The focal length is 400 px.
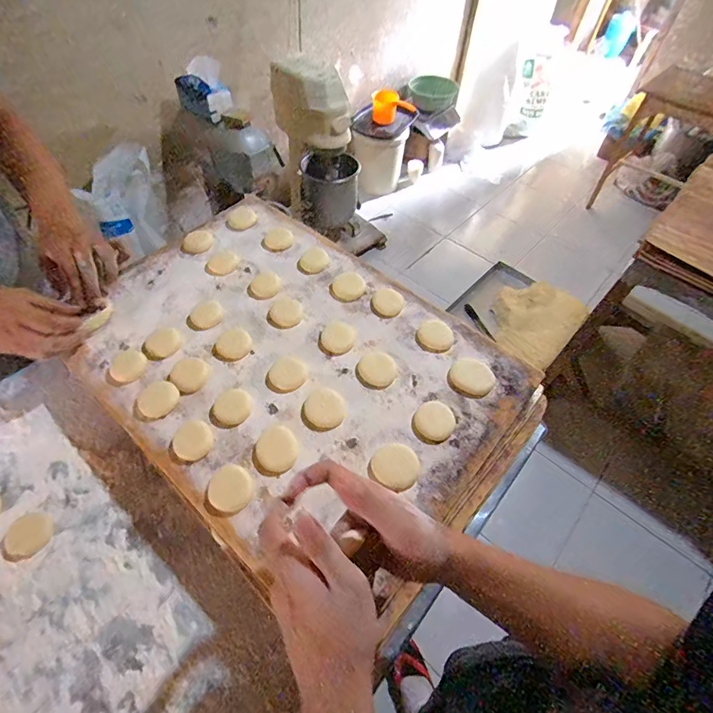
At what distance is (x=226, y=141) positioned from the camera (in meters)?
1.526

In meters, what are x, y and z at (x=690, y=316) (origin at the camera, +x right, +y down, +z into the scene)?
(0.497, -0.060, 0.603)

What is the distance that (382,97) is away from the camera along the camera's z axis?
2.191m

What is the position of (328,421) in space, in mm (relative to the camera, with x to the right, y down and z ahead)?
(-35, 81, 508)

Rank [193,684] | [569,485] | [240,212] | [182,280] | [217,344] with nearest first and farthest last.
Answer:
[193,684]
[217,344]
[182,280]
[240,212]
[569,485]

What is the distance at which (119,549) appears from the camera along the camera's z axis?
47.3 cm

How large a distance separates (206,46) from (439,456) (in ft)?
6.180

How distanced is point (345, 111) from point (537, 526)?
1.532m

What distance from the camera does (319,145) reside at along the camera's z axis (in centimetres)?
167.5

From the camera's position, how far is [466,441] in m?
0.500

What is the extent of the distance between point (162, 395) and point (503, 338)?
5.980 feet

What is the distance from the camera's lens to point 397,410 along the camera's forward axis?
0.521m

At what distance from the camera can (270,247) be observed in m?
0.687

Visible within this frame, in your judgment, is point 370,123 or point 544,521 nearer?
point 544,521

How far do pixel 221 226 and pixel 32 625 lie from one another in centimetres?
59.9

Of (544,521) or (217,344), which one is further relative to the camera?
(544,521)

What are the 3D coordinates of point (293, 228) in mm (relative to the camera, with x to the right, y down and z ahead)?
(-111, -226, 717)

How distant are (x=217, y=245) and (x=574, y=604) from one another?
0.681 m

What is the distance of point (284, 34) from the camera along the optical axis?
5.389 feet

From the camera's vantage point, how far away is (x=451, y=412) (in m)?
0.521

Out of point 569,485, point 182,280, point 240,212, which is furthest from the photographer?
point 569,485

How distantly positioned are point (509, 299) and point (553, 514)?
1.337 metres
